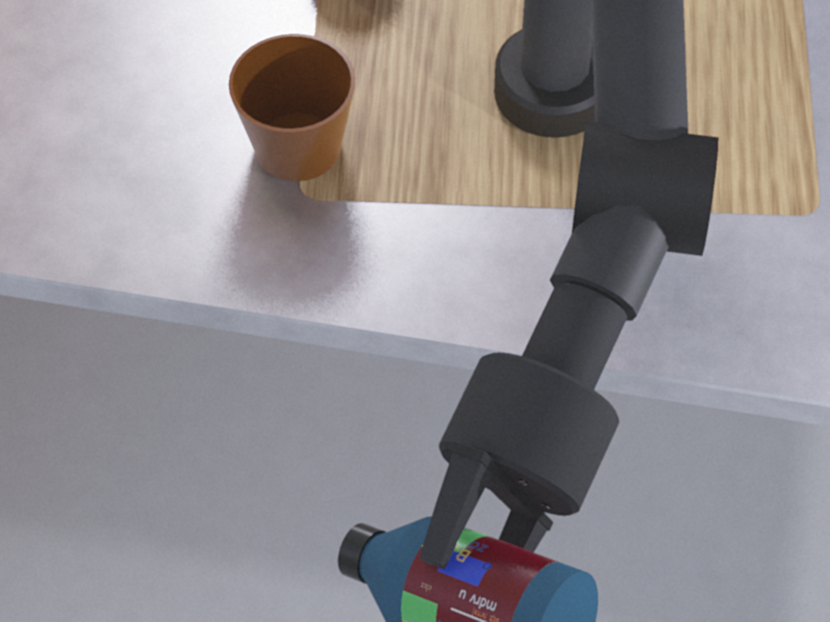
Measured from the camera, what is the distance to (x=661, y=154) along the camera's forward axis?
3.374 ft

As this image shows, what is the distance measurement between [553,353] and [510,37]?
470 millimetres

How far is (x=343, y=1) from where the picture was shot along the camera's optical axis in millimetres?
1485

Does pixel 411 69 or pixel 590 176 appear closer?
pixel 590 176

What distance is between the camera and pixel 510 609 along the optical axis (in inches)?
37.06

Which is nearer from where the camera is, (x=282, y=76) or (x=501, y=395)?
(x=501, y=395)

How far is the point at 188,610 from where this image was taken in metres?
2.01

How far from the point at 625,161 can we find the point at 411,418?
3.703 feet

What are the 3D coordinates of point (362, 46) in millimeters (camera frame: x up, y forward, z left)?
(202, 1461, 40)

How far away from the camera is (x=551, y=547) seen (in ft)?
6.71

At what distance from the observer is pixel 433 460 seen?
2103mm

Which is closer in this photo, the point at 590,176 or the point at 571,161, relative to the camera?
the point at 590,176

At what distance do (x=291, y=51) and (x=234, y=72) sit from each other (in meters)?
0.05

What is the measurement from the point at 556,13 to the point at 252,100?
0.23 meters

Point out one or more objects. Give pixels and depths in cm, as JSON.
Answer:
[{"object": "cup", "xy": [293, 98], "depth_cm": 141.1}]

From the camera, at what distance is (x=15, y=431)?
2126 mm

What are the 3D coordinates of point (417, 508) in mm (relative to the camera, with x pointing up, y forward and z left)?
(-213, 2071, -2)

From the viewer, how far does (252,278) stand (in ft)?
4.42
